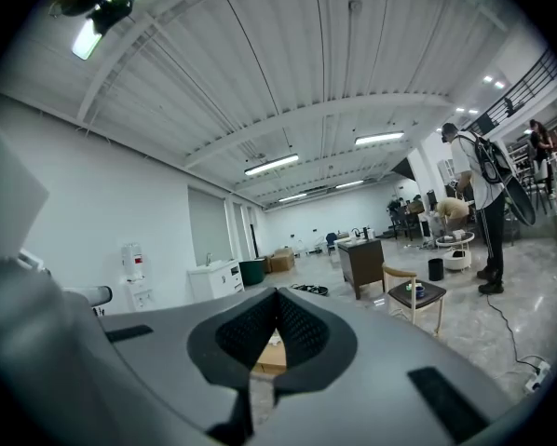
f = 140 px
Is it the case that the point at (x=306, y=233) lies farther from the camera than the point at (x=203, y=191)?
yes
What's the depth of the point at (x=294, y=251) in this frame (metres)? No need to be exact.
5.3 metres
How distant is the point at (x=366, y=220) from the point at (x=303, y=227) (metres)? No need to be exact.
2.4 metres
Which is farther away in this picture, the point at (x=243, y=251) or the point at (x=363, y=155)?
the point at (x=243, y=251)
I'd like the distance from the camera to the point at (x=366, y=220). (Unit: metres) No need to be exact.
4.7 metres
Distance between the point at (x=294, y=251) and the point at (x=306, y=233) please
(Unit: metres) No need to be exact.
0.9 metres
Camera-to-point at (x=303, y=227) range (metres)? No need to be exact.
5.2 metres
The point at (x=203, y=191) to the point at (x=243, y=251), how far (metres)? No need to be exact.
2.3 metres
